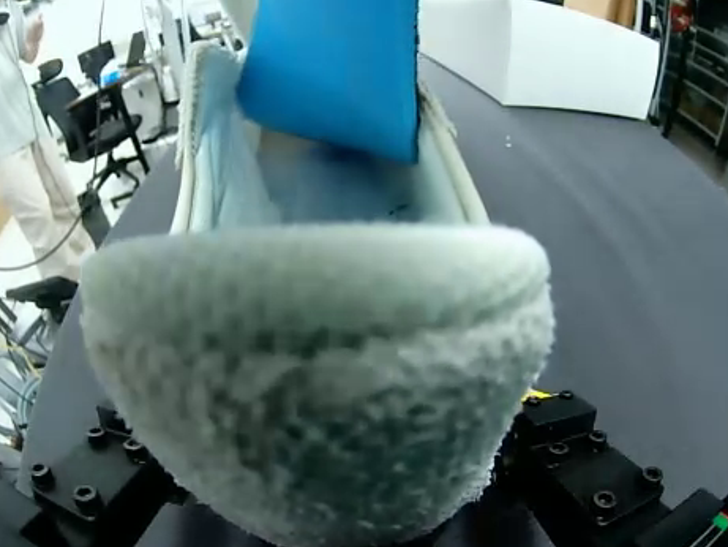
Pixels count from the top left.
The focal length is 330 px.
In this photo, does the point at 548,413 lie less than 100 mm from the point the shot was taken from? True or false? true
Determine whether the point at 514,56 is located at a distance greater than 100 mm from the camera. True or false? true
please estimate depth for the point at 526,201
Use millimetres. 208 mm
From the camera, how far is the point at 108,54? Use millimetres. 2845 mm
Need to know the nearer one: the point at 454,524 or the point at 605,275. the point at 454,524
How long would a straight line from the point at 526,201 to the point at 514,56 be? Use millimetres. 229 mm
